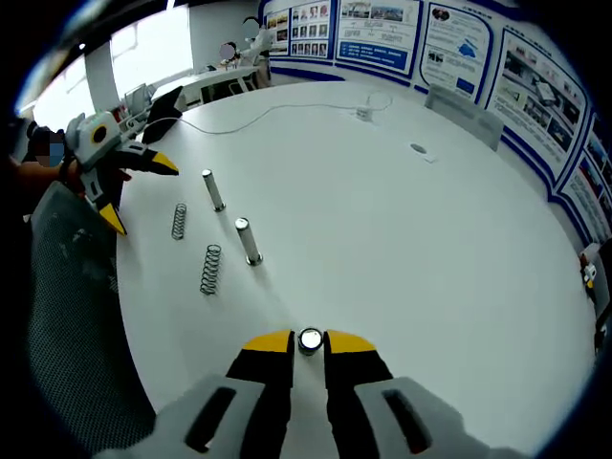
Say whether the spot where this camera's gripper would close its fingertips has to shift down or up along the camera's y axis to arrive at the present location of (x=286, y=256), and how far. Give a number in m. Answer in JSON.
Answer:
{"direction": "up", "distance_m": 0.040}

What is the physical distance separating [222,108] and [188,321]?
634 millimetres

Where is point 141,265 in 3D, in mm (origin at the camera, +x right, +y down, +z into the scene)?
(-213, 37, 187)

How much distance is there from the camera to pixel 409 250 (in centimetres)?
21.9

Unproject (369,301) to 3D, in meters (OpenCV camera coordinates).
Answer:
(0.058, 0.063, 0.182)

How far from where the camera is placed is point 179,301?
0.554 feet

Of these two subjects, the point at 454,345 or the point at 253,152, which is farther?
the point at 253,152

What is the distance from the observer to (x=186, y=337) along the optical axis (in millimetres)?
149

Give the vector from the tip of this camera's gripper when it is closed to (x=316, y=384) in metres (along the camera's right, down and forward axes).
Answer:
(0.001, 0.062, 0.009)

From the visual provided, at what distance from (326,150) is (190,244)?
10.65 inches

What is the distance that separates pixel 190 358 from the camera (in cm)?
13.7

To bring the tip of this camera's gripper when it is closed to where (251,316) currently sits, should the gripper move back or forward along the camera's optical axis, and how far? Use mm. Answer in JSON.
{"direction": "forward", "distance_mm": 43}

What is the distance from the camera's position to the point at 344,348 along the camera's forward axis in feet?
0.266

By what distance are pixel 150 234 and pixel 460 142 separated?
83.0 cm

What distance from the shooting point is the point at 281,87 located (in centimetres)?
68.6

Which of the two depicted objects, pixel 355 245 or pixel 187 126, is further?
pixel 187 126

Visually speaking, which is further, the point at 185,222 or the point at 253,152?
the point at 253,152

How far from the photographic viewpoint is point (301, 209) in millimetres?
249

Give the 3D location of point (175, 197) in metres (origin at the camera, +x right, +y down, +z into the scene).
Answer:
(-0.208, -0.060, 0.259)

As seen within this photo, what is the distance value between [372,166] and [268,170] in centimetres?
17.3

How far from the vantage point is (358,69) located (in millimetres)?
1853

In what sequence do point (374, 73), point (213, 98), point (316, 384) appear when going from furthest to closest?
point (213, 98) > point (374, 73) > point (316, 384)

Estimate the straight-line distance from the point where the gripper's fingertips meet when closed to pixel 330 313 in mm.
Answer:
52

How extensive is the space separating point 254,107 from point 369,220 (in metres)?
0.505

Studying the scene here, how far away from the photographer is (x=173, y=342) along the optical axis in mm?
143

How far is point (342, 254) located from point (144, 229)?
27.5cm

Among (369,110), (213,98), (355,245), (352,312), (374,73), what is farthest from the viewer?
(213,98)
